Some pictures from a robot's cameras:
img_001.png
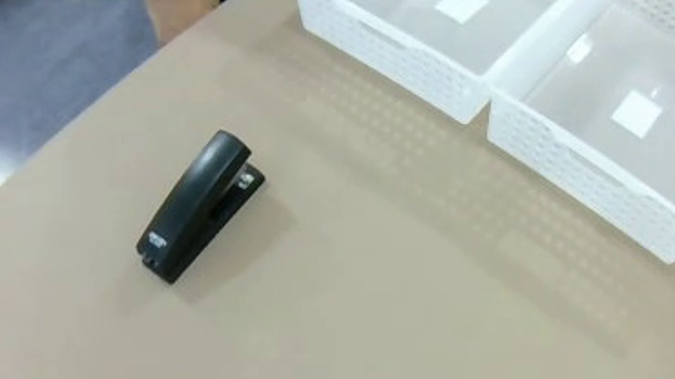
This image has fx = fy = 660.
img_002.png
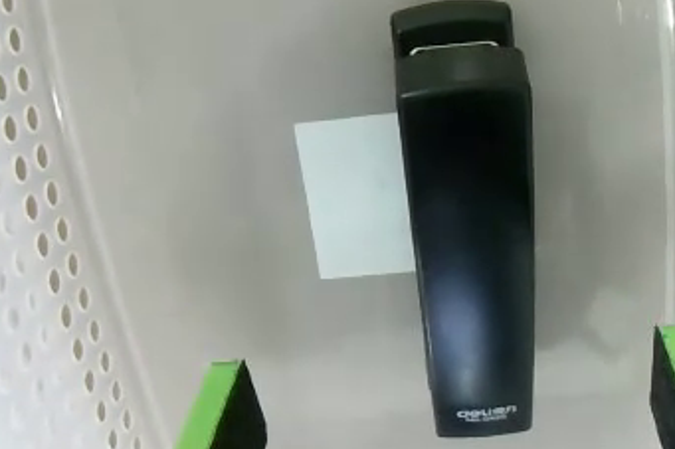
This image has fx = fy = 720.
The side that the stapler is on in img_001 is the left.
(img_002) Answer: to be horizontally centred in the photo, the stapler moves left.
